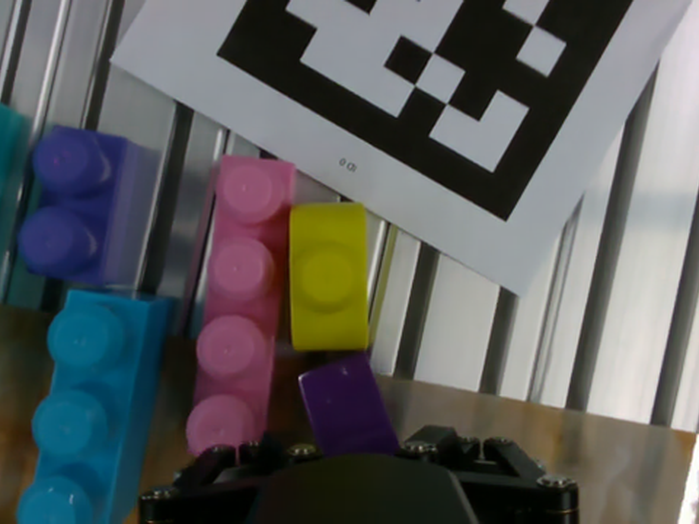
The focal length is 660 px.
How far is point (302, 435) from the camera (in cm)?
29.6
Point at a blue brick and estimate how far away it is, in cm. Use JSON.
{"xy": [91, 403], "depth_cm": 23.8}
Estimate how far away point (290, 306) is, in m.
0.261
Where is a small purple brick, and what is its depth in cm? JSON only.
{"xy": [345, 405], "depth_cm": 26.5}
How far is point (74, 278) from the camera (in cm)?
27.2
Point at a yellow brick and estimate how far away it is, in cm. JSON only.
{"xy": [326, 274], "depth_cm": 24.4}
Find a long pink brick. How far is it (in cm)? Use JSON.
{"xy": [238, 303], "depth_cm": 26.5}
